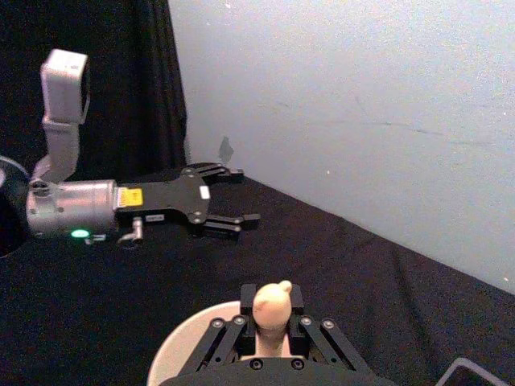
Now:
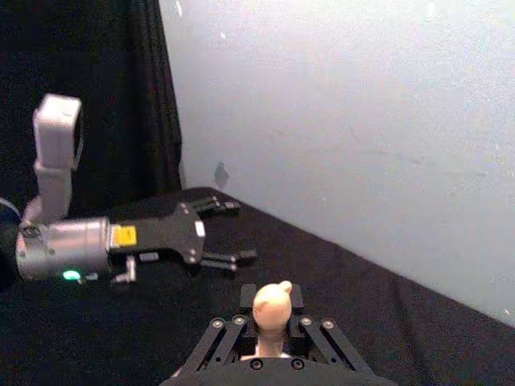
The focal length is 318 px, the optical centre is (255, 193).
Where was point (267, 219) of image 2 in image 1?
[271, 193]
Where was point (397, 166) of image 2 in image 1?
[403, 136]
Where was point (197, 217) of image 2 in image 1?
[202, 181]
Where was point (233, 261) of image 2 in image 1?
[237, 223]
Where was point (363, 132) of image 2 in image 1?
[369, 102]
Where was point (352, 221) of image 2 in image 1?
[356, 194]
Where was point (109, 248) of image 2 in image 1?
[115, 208]
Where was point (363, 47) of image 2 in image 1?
[372, 14]
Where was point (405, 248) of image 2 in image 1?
[408, 219]
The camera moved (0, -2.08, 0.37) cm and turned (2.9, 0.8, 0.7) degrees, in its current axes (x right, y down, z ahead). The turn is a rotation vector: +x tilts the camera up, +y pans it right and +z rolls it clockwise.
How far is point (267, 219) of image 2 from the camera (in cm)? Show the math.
In image 1: (271, 193)
Lens distortion: small
With the camera's turn undone = (271, 193) rotated by (-2.9, -0.8, -0.7) degrees = (267, 209)
Disparity in y = 209 − 219 = -10 px
Pixels from centre = 209 − 193 = 16 px
Depth = (focal length × move down − pixels from centre × move ahead) / disparity = (318 × (-2.08) − 16 × 0.37) / (-10) = (-661.44 − 5.92) / (-10) = -667.36 / (-10) = 66.7 cm
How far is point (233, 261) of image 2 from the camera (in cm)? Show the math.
In image 1: (237, 223)
Lens distortion: small
With the camera's turn undone = (237, 223) rotated by (-2.9, -0.8, -0.7) degrees = (233, 240)
Disparity in y = 240 − 261 = -21 px
Pixels from centre = 240 − 193 = 47 px
Depth = (focal length × move down − pixels from centre × move ahead) / disparity = (318 × (-2.08) − 47 × 0.37) / (-21) = (-661.44 − 17.39) / (-21) = -678.83 / (-21) = 32.3 cm
